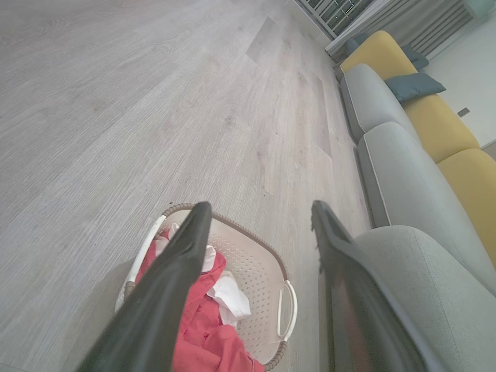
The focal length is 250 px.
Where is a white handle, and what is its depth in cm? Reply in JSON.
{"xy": [284, 335], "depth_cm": 45.4}
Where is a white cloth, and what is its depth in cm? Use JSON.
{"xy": [225, 292], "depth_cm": 52.4}
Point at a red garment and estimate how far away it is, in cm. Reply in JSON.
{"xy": [209, 334], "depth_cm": 46.0}
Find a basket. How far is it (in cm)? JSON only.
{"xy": [255, 265], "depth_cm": 57.8}
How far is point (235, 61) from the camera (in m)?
1.376
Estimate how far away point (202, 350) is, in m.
0.354
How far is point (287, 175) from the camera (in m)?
1.085
